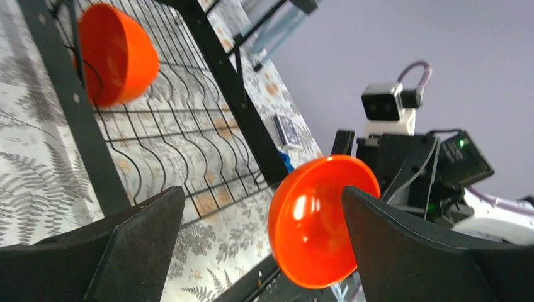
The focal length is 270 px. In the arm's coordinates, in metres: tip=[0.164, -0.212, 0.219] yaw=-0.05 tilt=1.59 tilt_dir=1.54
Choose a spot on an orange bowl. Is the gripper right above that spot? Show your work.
Orange bowl: pixel (306, 226)
Where the gripper would land: (107, 274)
Offset right in the picture ≈ 0.105 m
Offset up in the picture ≈ 0.031 m
Picture right, in the arm's axes = (cos(yaw), sin(yaw)) = (cos(-0.05), sin(-0.05)) = (0.999, -0.050)
Picture up, in the arm's axes = (-sin(yaw), cos(yaw)) = (0.050, 0.999)
Move = offset right × picture right + offset up × picture up = 0.105 × (0.999, -0.050) + 0.031 × (0.050, 0.999) = (0.106, 0.026) m
Goal = tip + move = (0.164, -0.212) + (0.106, 0.026) = (0.270, -0.186) m
Distance to move = √(0.106² + 0.026²) = 0.109 m
Lined up (within 0.02 m)? 0.109 ≥ 0.02, so no
